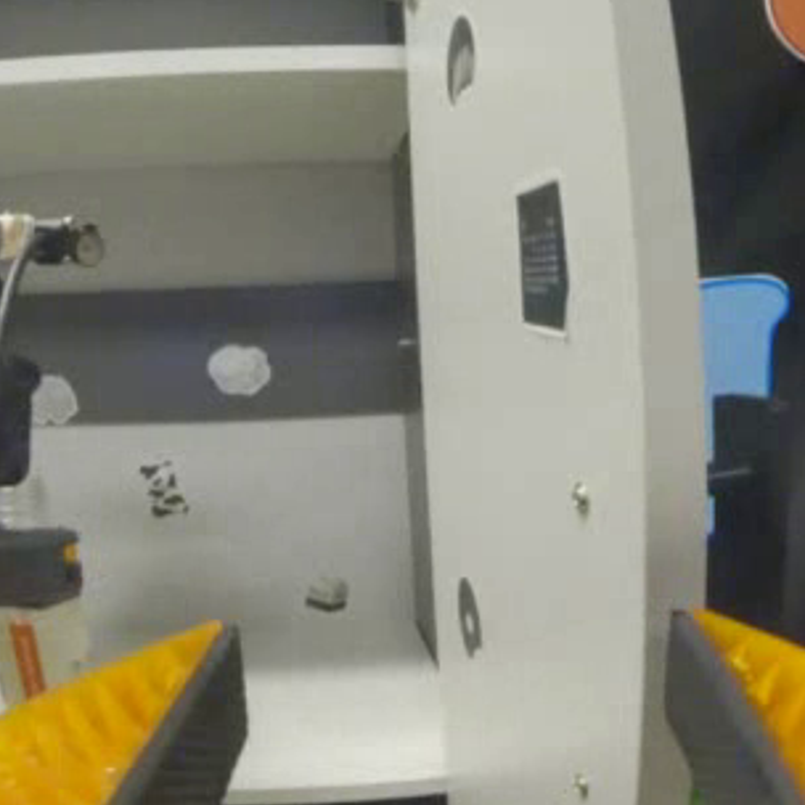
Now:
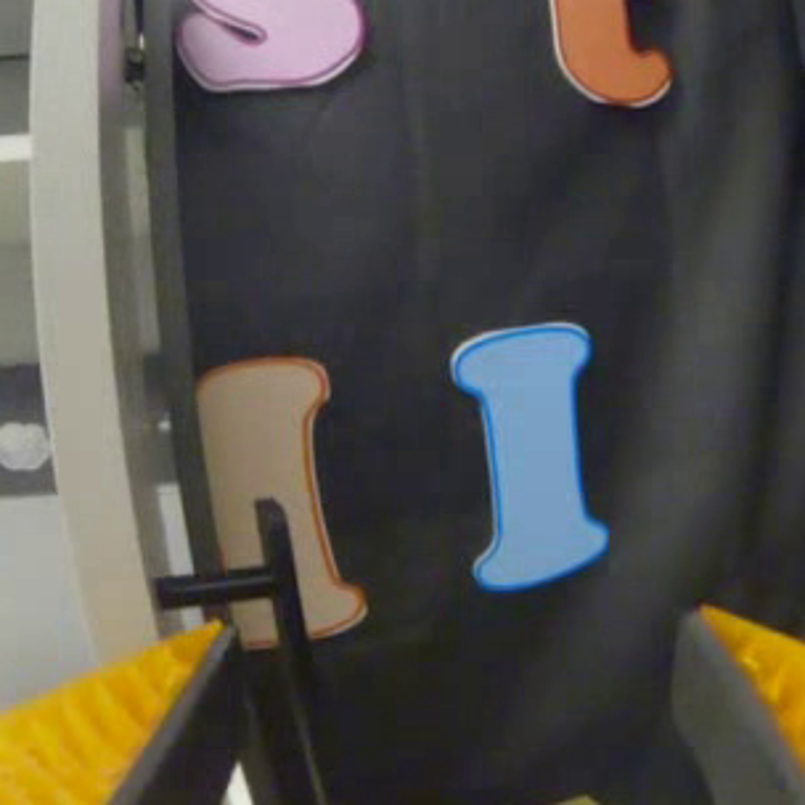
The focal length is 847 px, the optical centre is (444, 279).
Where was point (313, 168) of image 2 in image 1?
hidden
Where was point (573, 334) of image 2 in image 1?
[774, 288]
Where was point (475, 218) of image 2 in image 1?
[687, 169]
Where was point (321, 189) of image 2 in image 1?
hidden
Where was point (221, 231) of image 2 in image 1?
hidden
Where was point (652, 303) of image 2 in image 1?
out of view
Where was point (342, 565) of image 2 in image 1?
hidden
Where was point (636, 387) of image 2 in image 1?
out of view
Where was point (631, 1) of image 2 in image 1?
out of view
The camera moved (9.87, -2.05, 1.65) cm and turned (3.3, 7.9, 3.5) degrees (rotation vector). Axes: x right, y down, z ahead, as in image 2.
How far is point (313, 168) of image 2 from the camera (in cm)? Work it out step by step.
Same point in image 1: hidden, so can't triangulate
Depth ≈ 85.6 cm
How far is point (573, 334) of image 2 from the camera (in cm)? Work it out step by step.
Same point in image 1: (774, 288)
Lens distortion: too large to triangulate
Depth ≈ 92.2 cm
